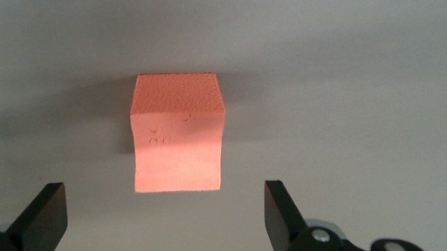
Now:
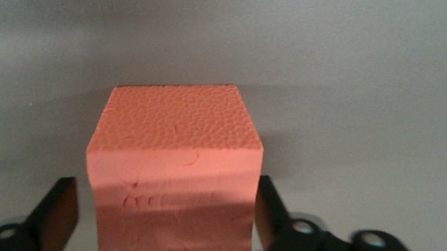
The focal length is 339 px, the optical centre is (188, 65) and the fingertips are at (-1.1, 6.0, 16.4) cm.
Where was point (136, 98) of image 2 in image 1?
[153, 82]
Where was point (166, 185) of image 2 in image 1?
[174, 130]
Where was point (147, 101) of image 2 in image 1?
[159, 84]
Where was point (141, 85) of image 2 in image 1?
[155, 73]
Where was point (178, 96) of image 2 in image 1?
[178, 81]
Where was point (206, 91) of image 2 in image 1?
[196, 77]
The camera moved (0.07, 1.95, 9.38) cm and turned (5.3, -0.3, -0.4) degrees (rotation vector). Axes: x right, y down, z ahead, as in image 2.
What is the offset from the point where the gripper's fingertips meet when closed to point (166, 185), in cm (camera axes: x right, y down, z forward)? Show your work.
Same point in image 1: (174, 130)
Lens distortion: small
Corrected for the turn = (174, 130) rotated by (-5.3, 0.3, 0.4) degrees = (175, 163)
Shift in y = 163 - 185 = -22 px
Pixels from centre = 163 - 65 = 98 px
Depth = (focal length * move down - pixels from centre * move ahead) / shift = (339 * 1.95 - 98 * 9.38) / (-22) = (661.05 - 919.24) / (-22) = -258.19 / (-22) = 11.7 cm
Right of the camera = (x - centre x) * depth / focal length = (166 - 188) * 11.7 / 339 = -0.8 cm
Down from the camera = (y - centre y) * depth / focal length = (185 - 65) * 11.7 / 339 = 4.1 cm
Offset = (right, down, depth) - fingertips = (-0.8, 4.1, 11.7) - (-1.1, 6.0, 16.4) = (0.3, -1.9, -4.7) cm
Between the fingers? no
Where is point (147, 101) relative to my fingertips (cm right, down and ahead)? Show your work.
Same point in image 1: (159, 84)
Lens distortion: small, but there's too little parallax to triangulate reliably
Estimated depth ≈ 14.7 cm
Right of the camera = (x - centre x) * depth / focal length = (147 - 188) * 14.7 / 339 = -1.8 cm
Down from the camera = (y - centre y) * depth / focal length = (101 - 65) * 14.7 / 339 = 1.6 cm
Offset = (right, down, depth) - fingertips = (-1.8, 1.6, 14.7) - (-1.1, 6.0, 16.4) = (-0.7, -4.4, -1.7) cm
Between the fingers? no
